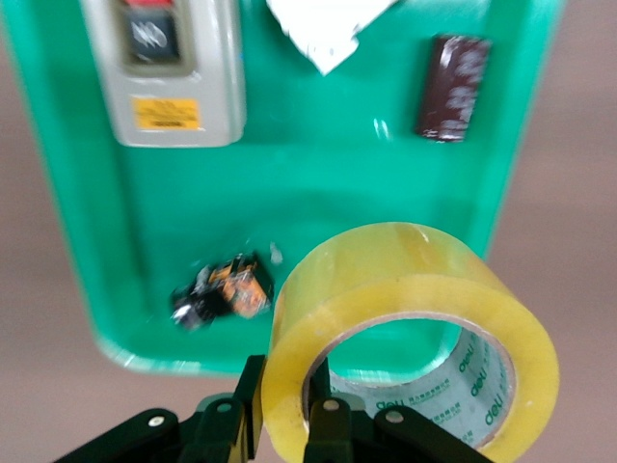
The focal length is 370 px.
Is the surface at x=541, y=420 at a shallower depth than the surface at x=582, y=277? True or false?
True
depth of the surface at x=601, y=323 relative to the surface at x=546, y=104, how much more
Roughly 7.7 cm
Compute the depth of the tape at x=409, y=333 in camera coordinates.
Roughly 29.6 cm
